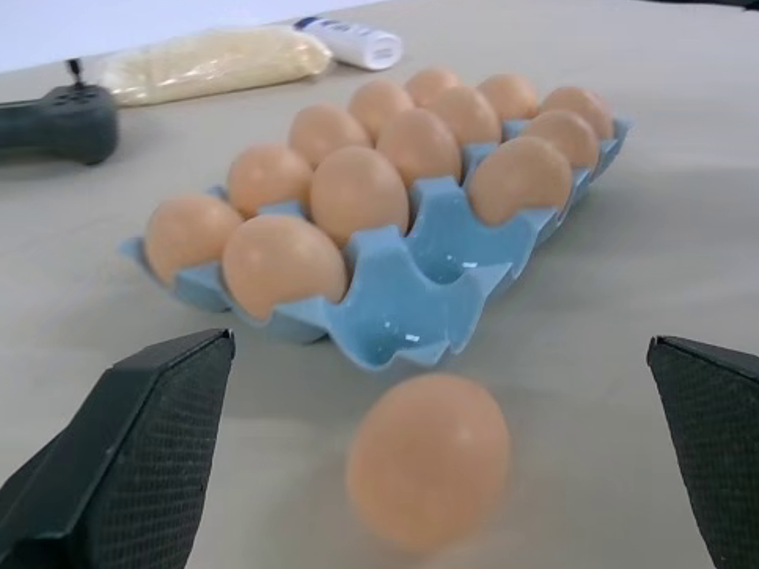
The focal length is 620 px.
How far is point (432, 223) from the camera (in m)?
0.246
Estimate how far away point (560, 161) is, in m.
0.251
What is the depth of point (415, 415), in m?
0.147
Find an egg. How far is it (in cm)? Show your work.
Pixel: (528, 175)
Endpoints: (466, 192), (569, 164)
Size in pixels = √((569 − 466)² + (192 − 164)²) = 107 px
True size ≈ 4.3 cm
Depth = focal length × true size ÷ size in pixels = 620 × 4.3 ÷ 107 = 24.9 cm
